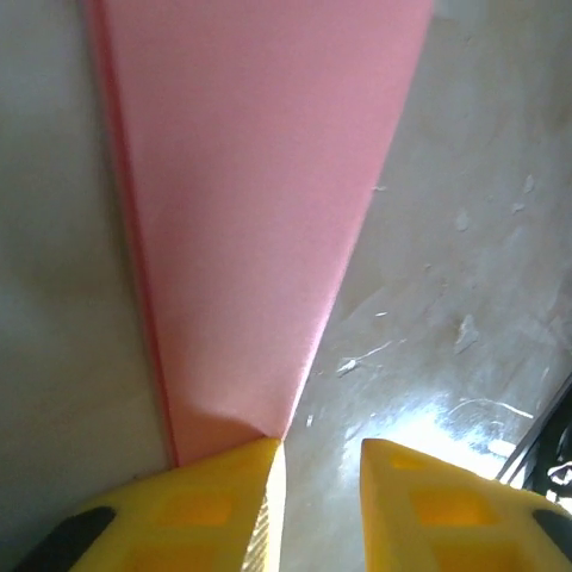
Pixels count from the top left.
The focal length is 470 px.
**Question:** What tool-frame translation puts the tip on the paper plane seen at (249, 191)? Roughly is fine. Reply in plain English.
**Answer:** To get to the paper plane seen at (249, 191): 12 mm to the left, 53 mm up and 5 mm forward.

